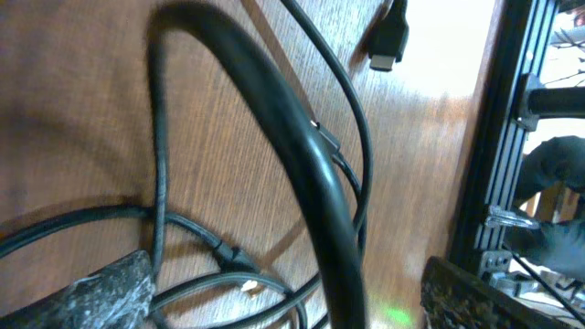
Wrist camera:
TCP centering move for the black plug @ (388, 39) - right 63 millimetres, then up 61 millimetres
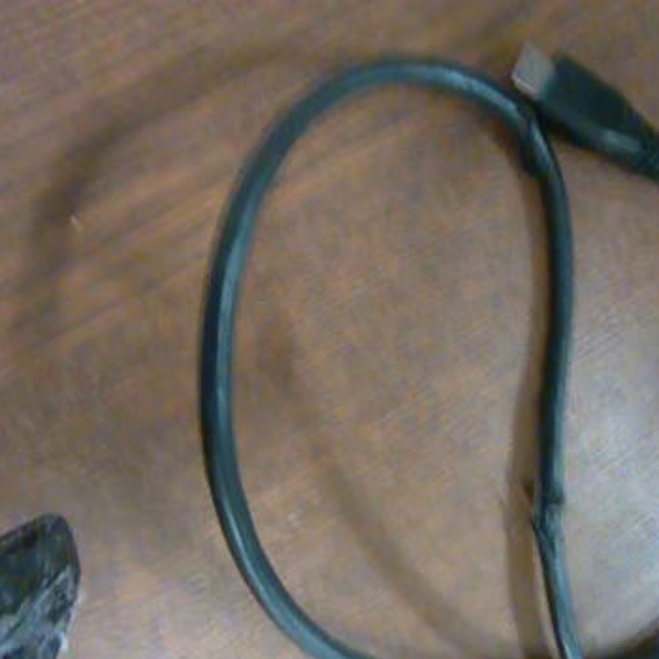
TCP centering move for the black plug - right 48 millimetres, then up 58 millimetres
